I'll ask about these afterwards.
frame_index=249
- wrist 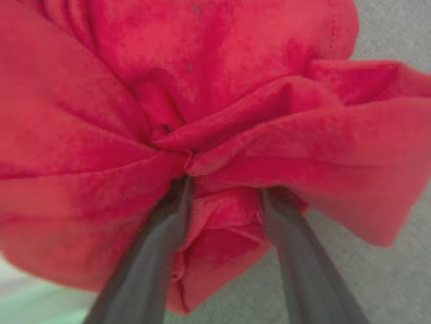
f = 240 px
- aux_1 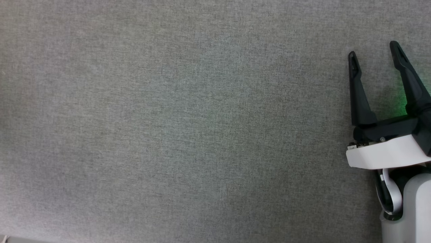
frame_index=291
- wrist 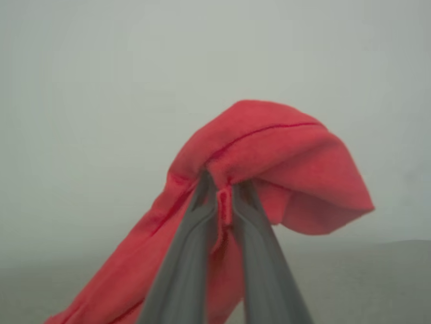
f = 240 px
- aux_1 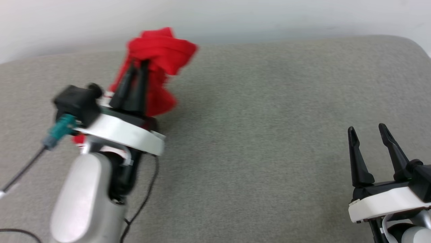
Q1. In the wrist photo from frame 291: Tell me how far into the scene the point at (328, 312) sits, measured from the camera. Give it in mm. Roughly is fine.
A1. It's 334 millimetres away.

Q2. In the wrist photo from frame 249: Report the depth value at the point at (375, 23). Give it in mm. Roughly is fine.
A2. About 106 millimetres from the camera.

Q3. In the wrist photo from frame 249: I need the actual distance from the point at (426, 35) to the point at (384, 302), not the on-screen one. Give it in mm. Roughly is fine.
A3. Best guess: 127 millimetres.

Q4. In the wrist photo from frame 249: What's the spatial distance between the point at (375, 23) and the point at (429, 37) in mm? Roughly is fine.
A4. I'd say 30 millimetres.

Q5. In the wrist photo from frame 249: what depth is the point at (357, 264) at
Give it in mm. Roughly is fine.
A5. It's about 92 millimetres away.

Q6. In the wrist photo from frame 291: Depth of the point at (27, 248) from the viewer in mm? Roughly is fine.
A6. 543 millimetres or so.

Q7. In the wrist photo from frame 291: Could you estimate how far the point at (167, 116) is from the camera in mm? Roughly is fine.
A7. Somewhere near 501 millimetres.

